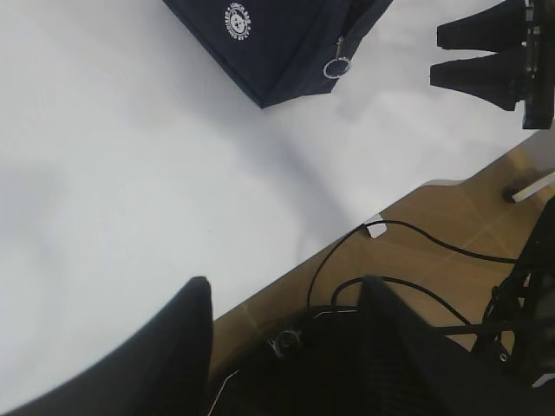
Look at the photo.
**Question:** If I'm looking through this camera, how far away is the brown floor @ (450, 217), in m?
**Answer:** The brown floor @ (450, 217) sits about 1.349 m away.

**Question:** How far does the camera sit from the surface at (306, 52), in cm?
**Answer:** I'd say 40.1 cm.

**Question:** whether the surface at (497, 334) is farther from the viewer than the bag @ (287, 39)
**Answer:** Yes.

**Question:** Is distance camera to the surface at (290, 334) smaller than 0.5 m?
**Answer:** No.

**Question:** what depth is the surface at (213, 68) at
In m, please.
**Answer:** Maybe 0.487 m.

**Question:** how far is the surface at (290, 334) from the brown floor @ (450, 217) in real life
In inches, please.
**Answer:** Roughly 27.3 in in a straight line.

